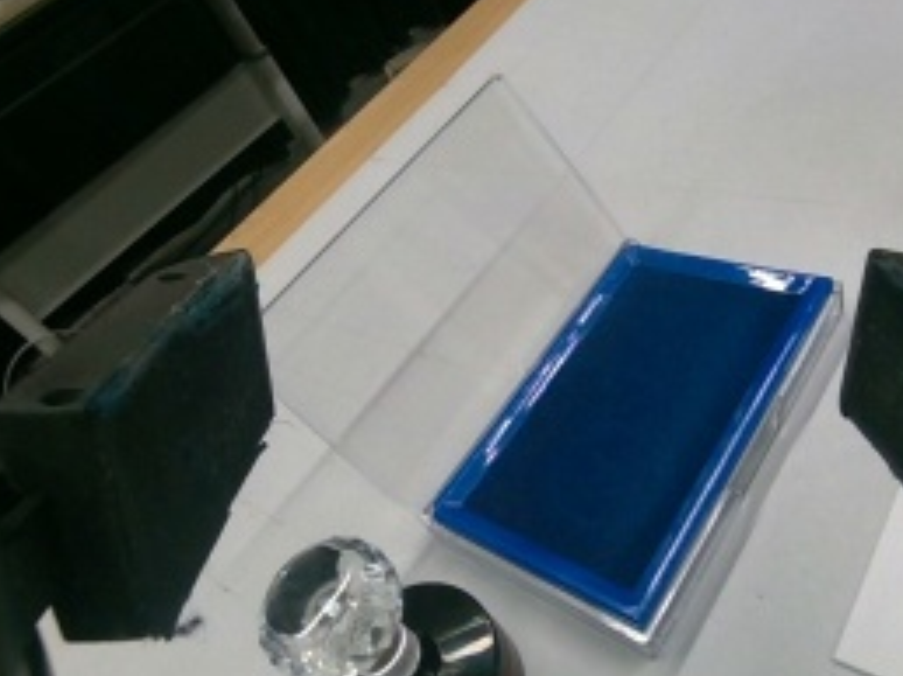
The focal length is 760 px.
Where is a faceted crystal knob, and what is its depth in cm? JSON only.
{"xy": [334, 635], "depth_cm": 17.0}
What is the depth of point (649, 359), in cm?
26.2
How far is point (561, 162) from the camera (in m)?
0.292
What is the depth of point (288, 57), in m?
1.917
